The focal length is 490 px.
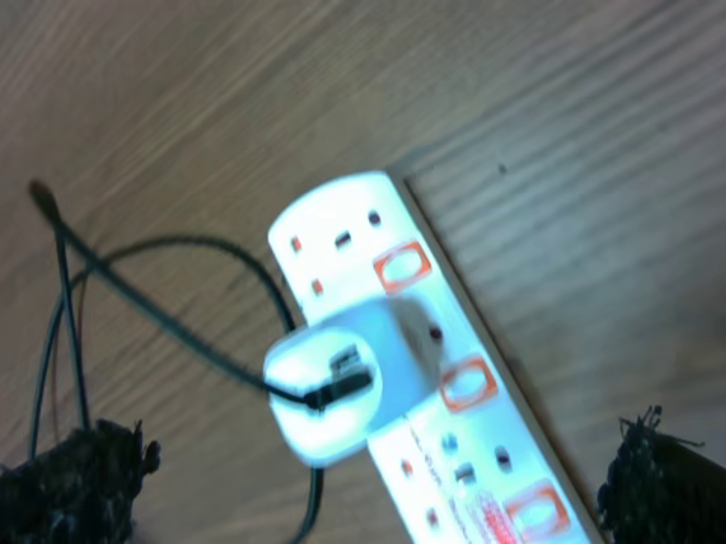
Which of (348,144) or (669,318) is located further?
(348,144)

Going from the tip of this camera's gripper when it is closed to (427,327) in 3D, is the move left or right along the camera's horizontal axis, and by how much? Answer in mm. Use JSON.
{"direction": "right", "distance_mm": 23}

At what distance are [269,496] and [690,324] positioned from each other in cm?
22.2

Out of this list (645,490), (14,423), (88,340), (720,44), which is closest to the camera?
(645,490)

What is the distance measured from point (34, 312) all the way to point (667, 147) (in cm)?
40.7

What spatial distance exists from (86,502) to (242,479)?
0.217 meters

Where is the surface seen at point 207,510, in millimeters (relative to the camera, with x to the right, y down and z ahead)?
(-91, 141, 293)

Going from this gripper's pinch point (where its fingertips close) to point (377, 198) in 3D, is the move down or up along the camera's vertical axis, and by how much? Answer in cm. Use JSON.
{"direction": "up", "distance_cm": 6.6}

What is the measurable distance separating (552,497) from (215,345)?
0.192 metres

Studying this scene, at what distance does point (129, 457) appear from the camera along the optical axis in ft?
0.301

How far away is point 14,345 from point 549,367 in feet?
1.257

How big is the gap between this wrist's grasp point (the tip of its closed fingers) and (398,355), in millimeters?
76

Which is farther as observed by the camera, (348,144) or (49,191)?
(49,191)

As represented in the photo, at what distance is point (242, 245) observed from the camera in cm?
27.3

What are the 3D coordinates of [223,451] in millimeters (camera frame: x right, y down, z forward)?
(-80, 103, 286)

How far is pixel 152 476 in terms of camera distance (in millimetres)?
314

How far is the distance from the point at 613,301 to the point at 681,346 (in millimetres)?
29

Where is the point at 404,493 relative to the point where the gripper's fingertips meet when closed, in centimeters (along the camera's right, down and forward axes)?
(1.4, 5.9, 11.2)

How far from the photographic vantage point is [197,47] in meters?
0.284

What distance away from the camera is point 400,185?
22.2 centimetres

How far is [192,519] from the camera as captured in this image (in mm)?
299

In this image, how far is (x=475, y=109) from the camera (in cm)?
21.2

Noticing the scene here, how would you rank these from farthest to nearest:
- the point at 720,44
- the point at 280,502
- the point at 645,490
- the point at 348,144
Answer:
the point at 280,502 → the point at 348,144 → the point at 720,44 → the point at 645,490

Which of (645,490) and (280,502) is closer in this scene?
(645,490)

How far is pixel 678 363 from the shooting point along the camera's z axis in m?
0.180

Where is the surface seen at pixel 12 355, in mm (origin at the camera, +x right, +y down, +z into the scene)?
(-264, 64, 378)

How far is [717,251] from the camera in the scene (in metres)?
0.173
